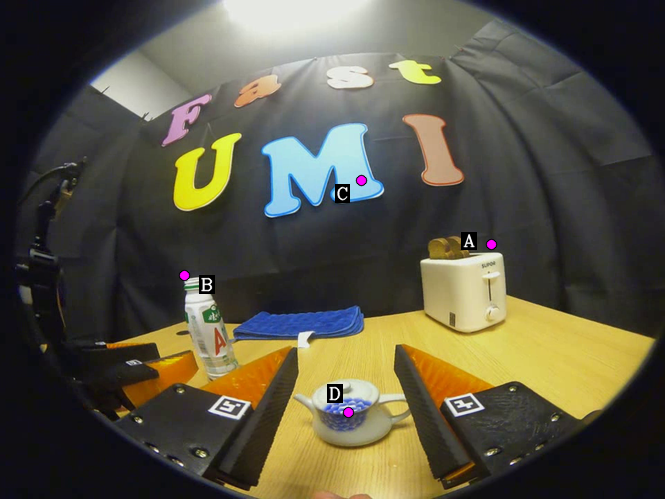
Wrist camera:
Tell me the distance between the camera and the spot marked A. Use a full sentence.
Relative to the camera, the spot marked A sits at a depth of 55.8 centimeters.
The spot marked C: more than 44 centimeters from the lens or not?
Yes
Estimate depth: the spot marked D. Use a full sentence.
The distance between the lens and the spot marked D is 11.7 centimeters.
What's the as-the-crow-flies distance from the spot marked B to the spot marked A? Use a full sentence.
The spot marked B and the spot marked A sit about 105.4 centimeters from each other.
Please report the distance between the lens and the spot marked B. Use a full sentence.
From the look of it, the spot marked B is 67.4 centimeters from the camera.
